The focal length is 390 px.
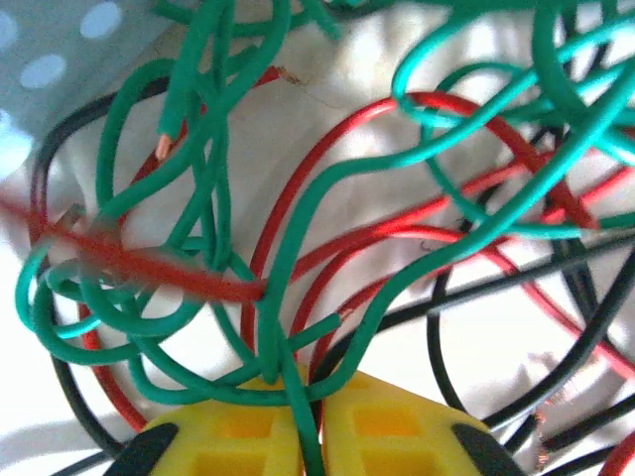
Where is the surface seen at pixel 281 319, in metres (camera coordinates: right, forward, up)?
(-0.008, 0.101, -0.020)

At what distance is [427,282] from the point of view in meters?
0.104

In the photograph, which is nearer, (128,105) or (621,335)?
(128,105)

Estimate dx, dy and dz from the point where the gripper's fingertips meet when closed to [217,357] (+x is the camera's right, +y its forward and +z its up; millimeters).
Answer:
(-25, 6, 4)

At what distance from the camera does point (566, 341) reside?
10.8 centimetres

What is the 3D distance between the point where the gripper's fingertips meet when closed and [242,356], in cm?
1.8

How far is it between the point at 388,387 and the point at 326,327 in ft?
0.058

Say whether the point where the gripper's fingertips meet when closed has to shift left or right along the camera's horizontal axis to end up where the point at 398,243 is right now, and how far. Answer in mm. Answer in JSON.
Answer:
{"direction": "right", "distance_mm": 22}

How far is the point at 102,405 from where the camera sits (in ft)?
0.321

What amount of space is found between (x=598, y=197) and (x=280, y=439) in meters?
0.106

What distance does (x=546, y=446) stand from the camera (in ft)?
0.355

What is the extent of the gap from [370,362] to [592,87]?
91 mm

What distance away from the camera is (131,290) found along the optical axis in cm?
8.4

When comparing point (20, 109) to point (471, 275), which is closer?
point (20, 109)

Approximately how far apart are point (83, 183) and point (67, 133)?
0.040 feet

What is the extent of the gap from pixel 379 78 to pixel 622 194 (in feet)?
0.250

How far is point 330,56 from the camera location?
101 mm

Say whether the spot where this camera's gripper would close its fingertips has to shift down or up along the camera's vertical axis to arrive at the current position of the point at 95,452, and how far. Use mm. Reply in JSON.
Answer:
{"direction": "down", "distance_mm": 19}

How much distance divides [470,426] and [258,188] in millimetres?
69

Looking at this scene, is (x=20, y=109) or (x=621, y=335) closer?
(x=20, y=109)

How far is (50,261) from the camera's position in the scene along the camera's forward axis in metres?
0.092

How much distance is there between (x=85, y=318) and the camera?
0.306 ft

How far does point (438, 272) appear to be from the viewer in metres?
0.103

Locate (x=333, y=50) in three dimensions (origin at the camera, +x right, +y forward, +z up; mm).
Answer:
(6, 101, 50)

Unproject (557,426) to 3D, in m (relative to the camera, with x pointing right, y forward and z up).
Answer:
(0.069, 0.109, -0.052)
